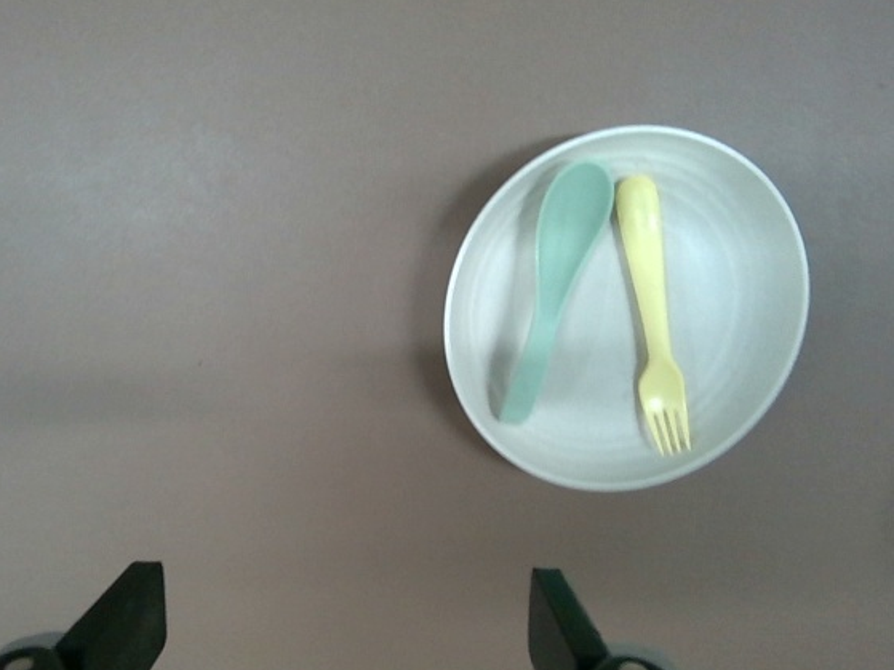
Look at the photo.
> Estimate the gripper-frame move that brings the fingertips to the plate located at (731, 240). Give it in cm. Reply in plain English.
20.4 cm to the right, 11.8 cm up and 19.4 cm forward in the gripper frame.
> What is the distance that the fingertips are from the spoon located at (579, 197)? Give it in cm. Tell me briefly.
About 24.6 cm straight-line.
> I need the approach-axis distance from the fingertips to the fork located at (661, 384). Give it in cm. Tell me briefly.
About 20.2 cm along the axis.
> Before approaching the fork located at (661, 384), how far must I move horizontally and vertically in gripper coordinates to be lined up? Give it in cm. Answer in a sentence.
Move the gripper 17.0 cm to the right and 3.5 cm up.
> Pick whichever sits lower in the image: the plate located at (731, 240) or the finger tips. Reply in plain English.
In the image, the finger tips appear lower than the plate located at (731, 240).
